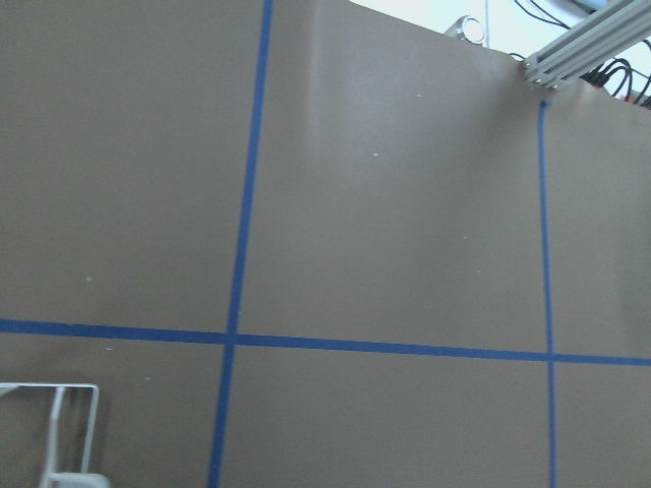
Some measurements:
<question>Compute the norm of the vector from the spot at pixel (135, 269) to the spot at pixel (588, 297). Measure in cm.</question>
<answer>56.4</answer>
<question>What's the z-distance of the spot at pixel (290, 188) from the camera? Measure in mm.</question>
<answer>487</answer>
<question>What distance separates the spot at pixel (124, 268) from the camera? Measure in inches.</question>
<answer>16.2</answer>
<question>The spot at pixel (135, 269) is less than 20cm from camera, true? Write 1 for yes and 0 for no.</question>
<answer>0</answer>
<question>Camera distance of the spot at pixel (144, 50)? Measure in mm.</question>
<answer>453</answer>
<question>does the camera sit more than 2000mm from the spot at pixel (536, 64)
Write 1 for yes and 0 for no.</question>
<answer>0</answer>
